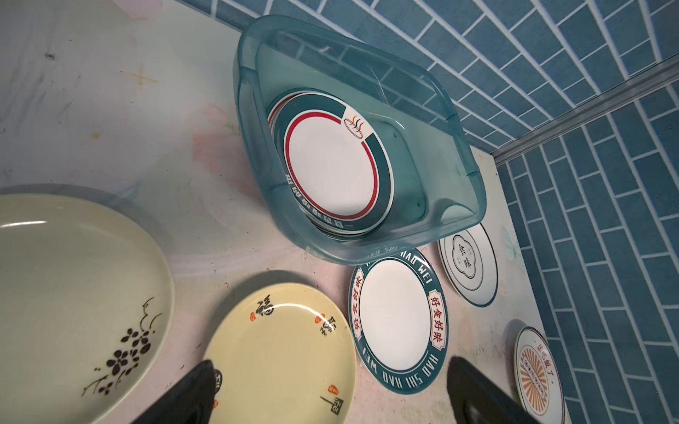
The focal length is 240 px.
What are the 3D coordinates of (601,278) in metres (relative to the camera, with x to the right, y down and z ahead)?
(0.614, 0.107, 0.538)

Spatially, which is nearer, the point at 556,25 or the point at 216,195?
the point at 216,195

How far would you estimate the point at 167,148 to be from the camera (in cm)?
23.2

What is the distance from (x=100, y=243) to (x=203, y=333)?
0.338ft

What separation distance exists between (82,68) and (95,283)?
0.599 ft

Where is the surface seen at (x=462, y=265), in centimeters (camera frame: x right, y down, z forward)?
(24.1, 6.7, 43.9)

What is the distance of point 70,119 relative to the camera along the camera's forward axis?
0.199m

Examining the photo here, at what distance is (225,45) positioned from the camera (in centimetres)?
29.8

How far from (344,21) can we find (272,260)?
0.338 metres

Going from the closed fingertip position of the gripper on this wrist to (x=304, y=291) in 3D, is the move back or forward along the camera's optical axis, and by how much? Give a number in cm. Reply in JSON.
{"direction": "forward", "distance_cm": 15.7}

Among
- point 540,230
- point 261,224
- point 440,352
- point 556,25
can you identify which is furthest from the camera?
point 540,230

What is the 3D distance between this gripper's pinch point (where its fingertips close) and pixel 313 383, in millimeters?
178

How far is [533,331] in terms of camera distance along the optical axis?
49.3 cm

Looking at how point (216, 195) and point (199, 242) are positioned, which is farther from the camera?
point (216, 195)

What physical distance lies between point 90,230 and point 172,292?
0.074 meters

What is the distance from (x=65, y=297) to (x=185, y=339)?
85 mm

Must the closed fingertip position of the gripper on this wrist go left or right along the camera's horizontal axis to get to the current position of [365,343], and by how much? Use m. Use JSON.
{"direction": "right", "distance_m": 0.040}

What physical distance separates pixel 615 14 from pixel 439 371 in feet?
1.915

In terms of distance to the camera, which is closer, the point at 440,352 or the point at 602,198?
the point at 440,352

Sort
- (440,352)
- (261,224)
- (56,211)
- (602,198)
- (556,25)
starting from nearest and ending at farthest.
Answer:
(56,211) < (261,224) < (440,352) < (556,25) < (602,198)

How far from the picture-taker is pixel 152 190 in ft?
0.709

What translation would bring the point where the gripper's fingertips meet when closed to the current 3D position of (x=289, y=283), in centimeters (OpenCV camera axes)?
(-4.3, 0.4, 14.7)

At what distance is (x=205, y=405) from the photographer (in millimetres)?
80

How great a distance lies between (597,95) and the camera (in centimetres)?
53.8

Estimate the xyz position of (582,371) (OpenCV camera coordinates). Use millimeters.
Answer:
(585, 313, 551)

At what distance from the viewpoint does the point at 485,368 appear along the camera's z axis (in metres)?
0.402

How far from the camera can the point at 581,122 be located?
575mm
